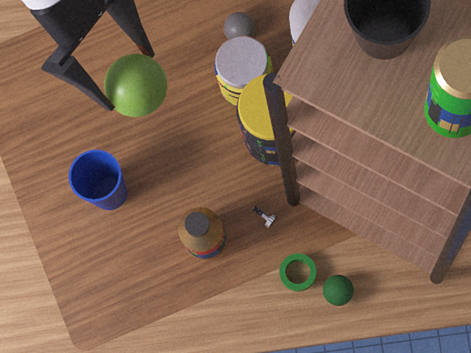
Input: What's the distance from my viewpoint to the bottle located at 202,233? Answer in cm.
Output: approx. 158 cm
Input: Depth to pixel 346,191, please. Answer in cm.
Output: approx. 155 cm
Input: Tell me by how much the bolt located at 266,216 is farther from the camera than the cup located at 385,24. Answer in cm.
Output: approx. 51 cm
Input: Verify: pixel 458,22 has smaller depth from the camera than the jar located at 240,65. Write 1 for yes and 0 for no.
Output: 1
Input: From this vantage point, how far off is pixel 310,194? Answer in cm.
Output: approx. 169 cm
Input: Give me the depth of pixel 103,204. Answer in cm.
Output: approx. 164 cm
